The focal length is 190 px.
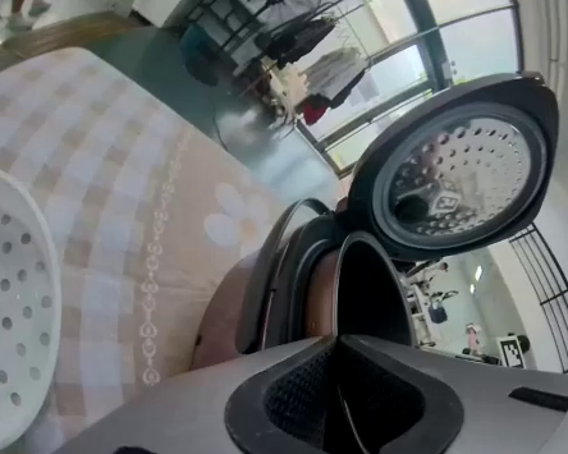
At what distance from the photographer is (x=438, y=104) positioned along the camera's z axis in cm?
10.9

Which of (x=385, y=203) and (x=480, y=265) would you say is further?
(x=480, y=265)

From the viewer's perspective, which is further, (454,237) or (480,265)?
(480,265)

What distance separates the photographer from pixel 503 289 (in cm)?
225.3

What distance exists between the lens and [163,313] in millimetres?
214

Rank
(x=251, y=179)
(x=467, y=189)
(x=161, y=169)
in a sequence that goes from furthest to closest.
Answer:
(x=251, y=179) → (x=161, y=169) → (x=467, y=189)

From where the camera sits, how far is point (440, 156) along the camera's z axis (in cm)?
14.7

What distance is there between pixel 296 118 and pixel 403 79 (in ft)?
5.945

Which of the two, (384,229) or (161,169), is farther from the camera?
(161,169)

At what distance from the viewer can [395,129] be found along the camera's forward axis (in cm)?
14.2

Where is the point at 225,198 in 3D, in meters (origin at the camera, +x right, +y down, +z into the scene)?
(-0.110, -0.053, 0.373)

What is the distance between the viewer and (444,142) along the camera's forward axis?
0.136m

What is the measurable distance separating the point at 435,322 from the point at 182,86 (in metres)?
3.692

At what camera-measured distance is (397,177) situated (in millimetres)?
178

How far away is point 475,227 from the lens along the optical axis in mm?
200

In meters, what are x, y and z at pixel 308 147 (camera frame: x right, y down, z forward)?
(0.387, -1.373, 3.233)

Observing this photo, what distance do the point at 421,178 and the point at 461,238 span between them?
0.148 meters

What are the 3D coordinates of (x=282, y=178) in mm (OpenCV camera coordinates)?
(-31, -547, 2193)

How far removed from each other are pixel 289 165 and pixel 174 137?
221.3cm

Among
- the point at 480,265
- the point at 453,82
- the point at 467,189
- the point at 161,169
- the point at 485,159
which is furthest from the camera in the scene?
the point at 480,265

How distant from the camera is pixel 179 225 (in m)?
0.282

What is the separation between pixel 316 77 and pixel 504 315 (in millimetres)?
5908

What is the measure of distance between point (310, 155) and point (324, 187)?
0.598 meters
